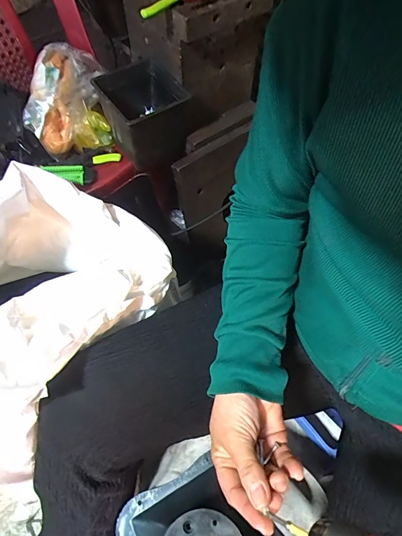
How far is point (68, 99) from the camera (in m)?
0.58
